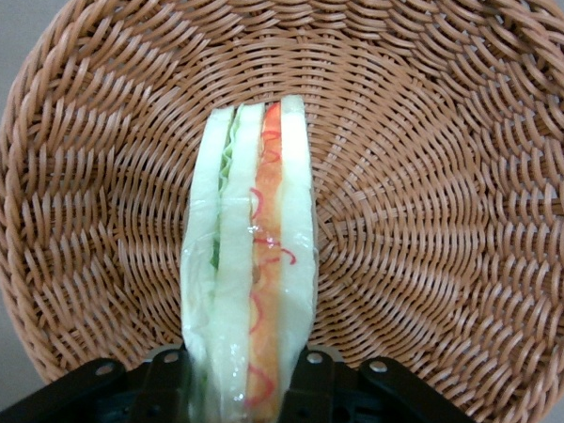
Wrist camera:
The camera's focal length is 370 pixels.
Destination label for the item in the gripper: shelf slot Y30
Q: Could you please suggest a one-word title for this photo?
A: Lunch
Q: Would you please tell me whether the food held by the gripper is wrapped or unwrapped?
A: It appears to be wrapped in clear plastic.
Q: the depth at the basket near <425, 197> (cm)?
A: In this image, the depth of the basket near <425, 197> is roughly 20.3 centimetres.
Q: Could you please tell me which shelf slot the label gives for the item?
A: The label gives shelf slot Y30.
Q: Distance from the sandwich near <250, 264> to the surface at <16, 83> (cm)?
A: In the real scene, the surface at <16, 83> and the sandwich near <250, 264> are separated by 13.5 centimetres, point to point.
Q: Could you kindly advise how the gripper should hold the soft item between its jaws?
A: Gently, without squeezing it.
